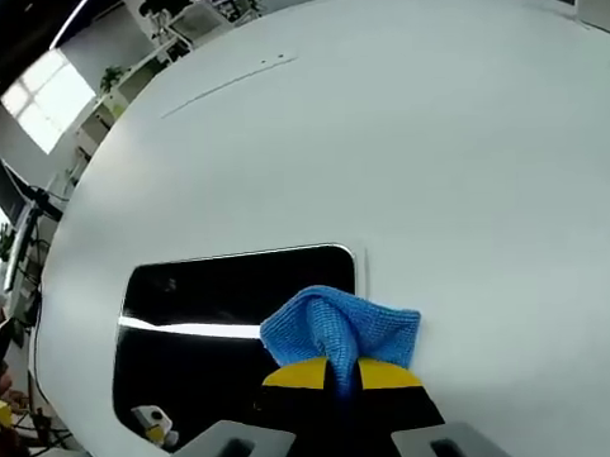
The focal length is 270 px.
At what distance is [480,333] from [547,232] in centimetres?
8.1

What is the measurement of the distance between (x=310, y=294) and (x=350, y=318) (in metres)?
0.02

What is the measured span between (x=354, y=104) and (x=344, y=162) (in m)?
0.08

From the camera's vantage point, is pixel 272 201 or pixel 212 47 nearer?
pixel 272 201

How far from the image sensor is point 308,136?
23.8cm

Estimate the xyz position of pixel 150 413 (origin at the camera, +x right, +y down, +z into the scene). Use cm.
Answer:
(-12.7, 14.2, 14.6)

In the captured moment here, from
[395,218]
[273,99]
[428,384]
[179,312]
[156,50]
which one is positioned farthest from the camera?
[156,50]

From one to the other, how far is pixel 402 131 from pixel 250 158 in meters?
0.14

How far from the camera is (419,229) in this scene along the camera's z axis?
0.15 metres

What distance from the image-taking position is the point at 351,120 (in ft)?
0.75

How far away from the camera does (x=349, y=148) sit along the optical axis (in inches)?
8.25

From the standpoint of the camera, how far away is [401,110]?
214 millimetres

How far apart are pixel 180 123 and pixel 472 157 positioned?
1.395ft

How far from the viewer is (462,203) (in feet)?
0.49

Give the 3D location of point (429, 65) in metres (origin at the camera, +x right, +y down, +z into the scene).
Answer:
(0.139, -0.194, 0.244)

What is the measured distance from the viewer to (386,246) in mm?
154

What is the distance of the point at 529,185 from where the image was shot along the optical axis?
0.442ft

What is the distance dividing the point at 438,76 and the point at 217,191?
0.850 feet

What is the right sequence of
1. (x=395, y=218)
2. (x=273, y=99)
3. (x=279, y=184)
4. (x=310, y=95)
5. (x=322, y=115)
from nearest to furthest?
(x=395, y=218) → (x=279, y=184) → (x=322, y=115) → (x=310, y=95) → (x=273, y=99)

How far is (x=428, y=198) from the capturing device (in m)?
0.16

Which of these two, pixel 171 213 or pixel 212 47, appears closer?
pixel 171 213

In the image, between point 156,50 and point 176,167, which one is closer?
point 176,167

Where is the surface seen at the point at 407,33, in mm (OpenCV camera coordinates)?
(151, -310, 313)
